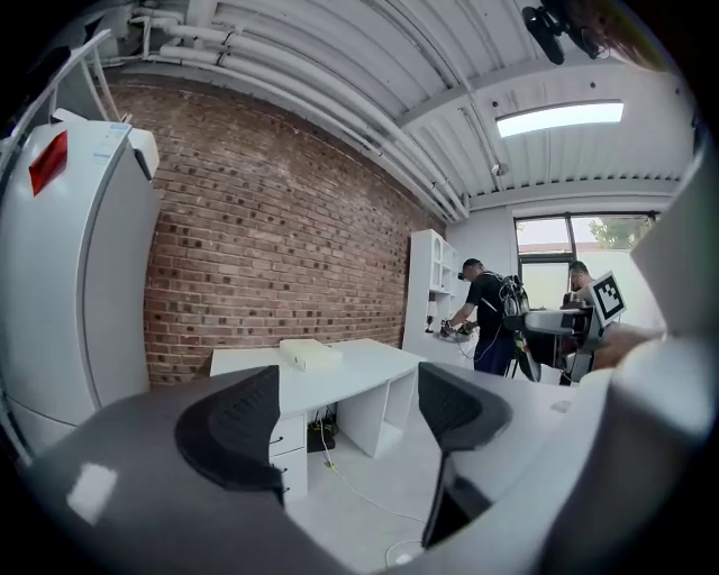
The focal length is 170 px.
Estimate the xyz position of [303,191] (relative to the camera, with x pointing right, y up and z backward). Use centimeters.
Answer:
(-38.6, 71.1, -111.4)

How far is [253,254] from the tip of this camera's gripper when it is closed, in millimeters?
1057

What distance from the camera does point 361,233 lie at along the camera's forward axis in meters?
1.50

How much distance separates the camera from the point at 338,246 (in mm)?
1338

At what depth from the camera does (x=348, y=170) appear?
139.4cm

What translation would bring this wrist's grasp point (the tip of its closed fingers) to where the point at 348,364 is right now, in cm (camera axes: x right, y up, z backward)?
(-5.4, -38.3, -81.7)

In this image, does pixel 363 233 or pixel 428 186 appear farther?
pixel 428 186

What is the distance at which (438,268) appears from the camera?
74.81 inches

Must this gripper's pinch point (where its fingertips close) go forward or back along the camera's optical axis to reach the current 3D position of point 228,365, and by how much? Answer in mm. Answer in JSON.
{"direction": "forward", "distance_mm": 547}

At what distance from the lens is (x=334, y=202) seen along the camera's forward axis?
1296 mm

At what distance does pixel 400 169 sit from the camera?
5.532 feet

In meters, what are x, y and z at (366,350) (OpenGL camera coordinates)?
(0.073, -0.458, -1.202)

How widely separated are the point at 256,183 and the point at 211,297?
74.6cm

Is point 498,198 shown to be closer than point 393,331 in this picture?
No

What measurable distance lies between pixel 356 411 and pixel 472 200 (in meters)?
3.73

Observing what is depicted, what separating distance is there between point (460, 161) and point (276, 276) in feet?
9.05

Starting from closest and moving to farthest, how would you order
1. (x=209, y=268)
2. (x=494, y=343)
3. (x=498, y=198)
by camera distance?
(x=209, y=268), (x=494, y=343), (x=498, y=198)

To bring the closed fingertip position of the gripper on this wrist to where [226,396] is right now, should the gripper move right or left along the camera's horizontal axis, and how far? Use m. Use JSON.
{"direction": "left", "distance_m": 0.055}

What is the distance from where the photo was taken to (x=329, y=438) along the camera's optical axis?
3.277ft

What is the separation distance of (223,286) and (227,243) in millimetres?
251

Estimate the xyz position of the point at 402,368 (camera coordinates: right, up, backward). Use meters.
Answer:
(0.268, -0.471, -0.922)

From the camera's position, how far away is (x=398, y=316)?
190.8 centimetres

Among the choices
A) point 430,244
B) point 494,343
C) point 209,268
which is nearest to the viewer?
point 209,268

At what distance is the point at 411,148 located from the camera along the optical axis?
1342mm

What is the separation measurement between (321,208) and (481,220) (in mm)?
3014

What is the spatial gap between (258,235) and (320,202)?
0.54 meters
